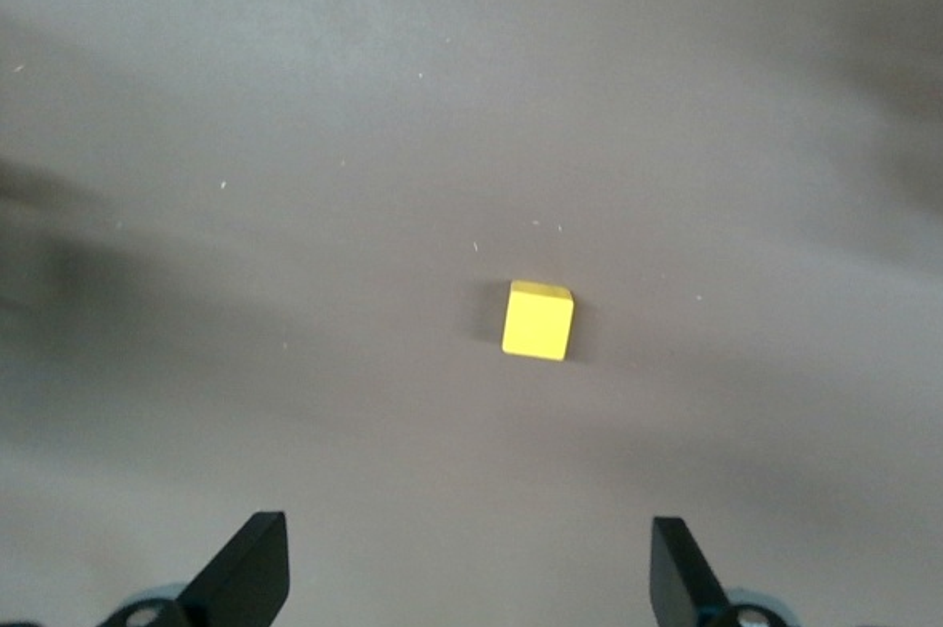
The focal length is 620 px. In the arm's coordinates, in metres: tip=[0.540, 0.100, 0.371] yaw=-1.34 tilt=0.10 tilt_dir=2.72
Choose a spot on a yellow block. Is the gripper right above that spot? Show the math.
Yellow block: pixel (538, 319)
Going straight down, the gripper lands at: (523, 301)
Error right in the picture: about 0.012 m
Error up in the picture: about -0.014 m
Picture right, in the arm's axes = (cos(yaw), sin(yaw)) = (cos(-1.34), sin(-1.34)) = (0.229, -0.973)
Picture up, in the arm's axes = (-sin(yaw), cos(yaw)) = (0.973, 0.229)
Move = error right * picture right + error up * picture up = 0.012 * (0.229, -0.973) + (-0.014) * (0.973, 0.229) = (-0.011, -0.015) m
Goal = tip + move = (0.540, 0.100) + (-0.011, -0.015) = (0.529, 0.085) m
Distance to move = sqrt((-0.011)^2 + (-0.015)^2) = 0.019 m
Lined up (within 0.02 m)? 0.019 < 0.02, so yes
